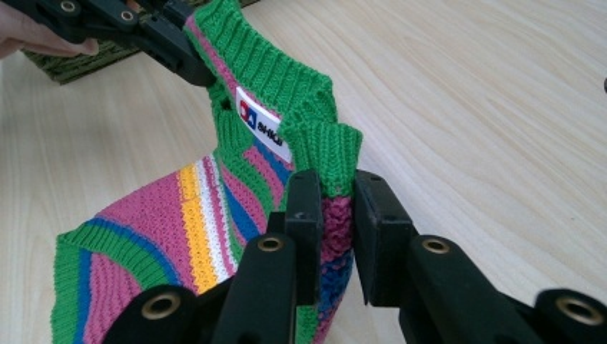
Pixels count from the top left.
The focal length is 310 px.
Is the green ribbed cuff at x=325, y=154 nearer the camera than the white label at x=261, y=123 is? yes
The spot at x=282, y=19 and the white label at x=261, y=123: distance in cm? 25 cm
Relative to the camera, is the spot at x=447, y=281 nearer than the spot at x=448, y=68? yes
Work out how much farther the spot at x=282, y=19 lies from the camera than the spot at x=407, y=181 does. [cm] 11 cm
